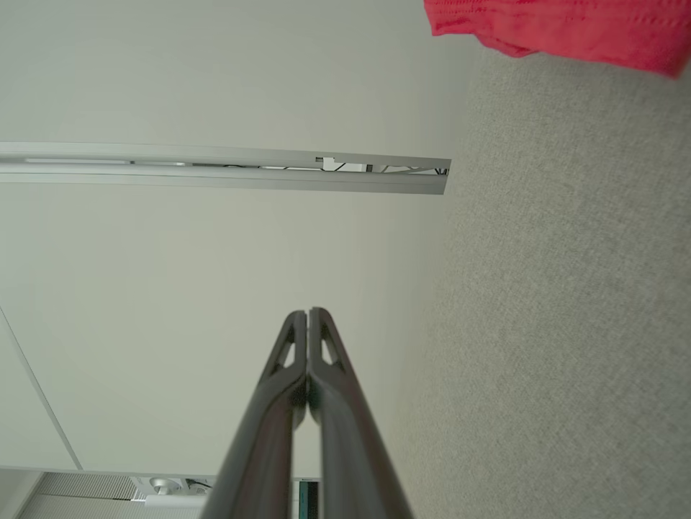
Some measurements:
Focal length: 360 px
Prompt: What is the true 3D distance from the spot at (505, 21) to the spot at (367, 191)?
Options: 1.98 meters | 0.54 meters | 3.78 meters | 1.04 meters
Response: 0.54 meters

Prompt: From the camera, how far is the spot at (367, 191)?
Options: 0.21 meters | 0.73 meters | 0.39 meters
Response: 0.73 meters

Prompt: Estimate the camera's range to the spot at (552, 40).
Options: 0.29 meters | 0.15 meters
Response: 0.15 meters

Prompt: What's the range from the camera to the spot at (596, 271)?
Options: 0.07 meters | 0.30 meters | 0.19 meters | 0.11 meters
Response: 0.19 meters

Prompt: In the actual world, the spot at (552, 40) is how far from the spot at (358, 305)?
Options: 0.73 meters | 7.62 meters | 3.48 meters | 1.59 meters
Response: 0.73 meters

Prompt: The spot at (358, 305) or the spot at (291, 104), farther from camera?
Options: the spot at (291, 104) | the spot at (358, 305)
Response: the spot at (358, 305)

